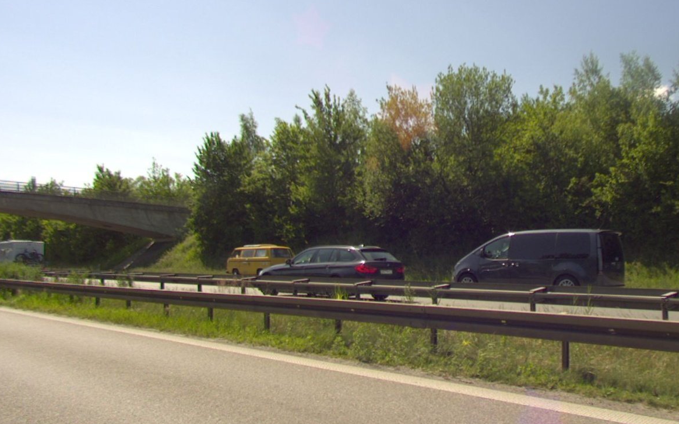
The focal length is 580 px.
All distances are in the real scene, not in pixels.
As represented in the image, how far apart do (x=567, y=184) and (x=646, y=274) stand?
62.8 ft

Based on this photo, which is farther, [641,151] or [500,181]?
[500,181]

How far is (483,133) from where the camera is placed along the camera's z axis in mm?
35404

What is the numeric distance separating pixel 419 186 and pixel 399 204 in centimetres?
347

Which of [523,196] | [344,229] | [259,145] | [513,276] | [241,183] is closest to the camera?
[513,276]

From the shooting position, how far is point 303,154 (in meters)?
50.4

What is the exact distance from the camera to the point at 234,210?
5530 centimetres

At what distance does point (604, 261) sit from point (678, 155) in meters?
17.2

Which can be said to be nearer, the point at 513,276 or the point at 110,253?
the point at 513,276

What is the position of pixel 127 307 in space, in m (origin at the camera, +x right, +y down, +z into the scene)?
(-5.31, 2.38, 15.31)

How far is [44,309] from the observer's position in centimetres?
1751

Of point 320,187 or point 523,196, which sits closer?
point 523,196

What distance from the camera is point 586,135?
30977mm

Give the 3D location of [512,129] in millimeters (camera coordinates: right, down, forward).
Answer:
(11721, -5433, 38588)

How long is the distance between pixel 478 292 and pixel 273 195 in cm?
4403

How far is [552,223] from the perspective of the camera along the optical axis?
31.3m

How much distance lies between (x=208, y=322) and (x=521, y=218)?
25.1m

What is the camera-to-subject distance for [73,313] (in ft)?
51.8

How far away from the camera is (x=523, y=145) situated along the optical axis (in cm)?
3800

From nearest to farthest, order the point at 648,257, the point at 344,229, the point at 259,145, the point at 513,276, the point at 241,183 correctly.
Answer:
the point at 648,257 < the point at 513,276 < the point at 344,229 < the point at 241,183 < the point at 259,145

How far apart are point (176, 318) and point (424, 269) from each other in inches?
225

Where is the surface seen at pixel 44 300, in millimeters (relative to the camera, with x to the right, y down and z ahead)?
(-8788, 2630, 18516)

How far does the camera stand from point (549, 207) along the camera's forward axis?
32.1 metres
